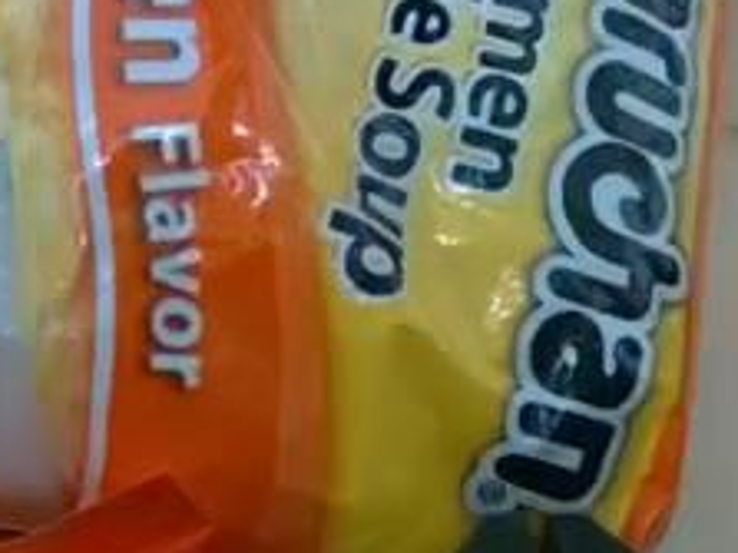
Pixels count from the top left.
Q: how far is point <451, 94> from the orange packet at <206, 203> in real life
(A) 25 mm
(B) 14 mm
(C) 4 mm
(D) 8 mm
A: (A)
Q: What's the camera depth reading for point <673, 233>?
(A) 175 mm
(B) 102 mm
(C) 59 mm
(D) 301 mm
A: (B)
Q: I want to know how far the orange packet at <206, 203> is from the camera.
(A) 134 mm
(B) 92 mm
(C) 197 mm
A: (B)
